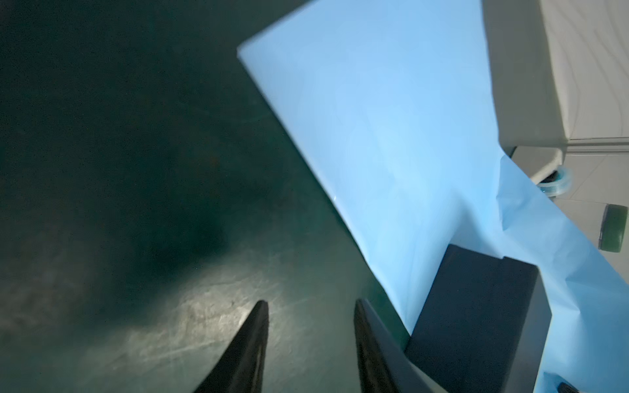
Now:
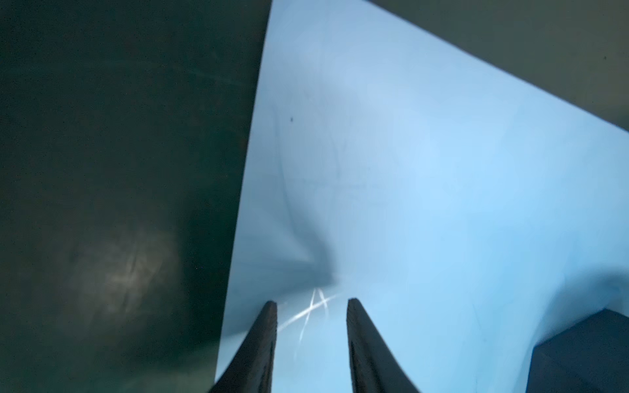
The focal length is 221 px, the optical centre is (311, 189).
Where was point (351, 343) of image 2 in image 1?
on the gripper
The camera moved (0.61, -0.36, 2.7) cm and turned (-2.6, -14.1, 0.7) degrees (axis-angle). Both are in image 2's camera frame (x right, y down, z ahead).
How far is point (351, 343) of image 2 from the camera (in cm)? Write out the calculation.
Match in image 1: it moves with the camera, so can't triangulate
Estimated depth ≈ 8.6 cm
